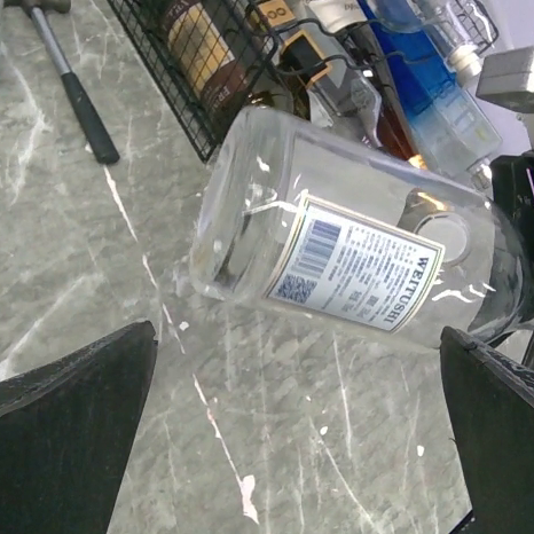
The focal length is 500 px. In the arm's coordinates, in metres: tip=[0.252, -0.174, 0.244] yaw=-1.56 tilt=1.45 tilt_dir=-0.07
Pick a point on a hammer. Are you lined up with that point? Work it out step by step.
Hammer: at (93, 126)
Where the gripper would land if it went straight down: (114, 457)
Error right in the image ≈ -0.072 m
Error up in the image ≈ 0.239 m
Image right, in the arm's axes = (cos(yaw), sin(yaw)) = (cos(-1.56), sin(-1.56)) = (0.011, -1.000)
Image up, in the arm's axes = (-sin(yaw), cos(yaw)) = (1.000, 0.011)
Move = error right × image right + error up × image up = -0.072 × (0.011, -1.000) + 0.239 × (1.000, 0.011) = (0.238, 0.075) m
Goal = tip + move = (0.252, -0.174) + (0.238, 0.075) = (0.490, -0.099) m
Distance to move = √(0.238² + 0.075²) = 0.250 m
Lined up (within 0.02 m)? 0.250 ≥ 0.02, so no
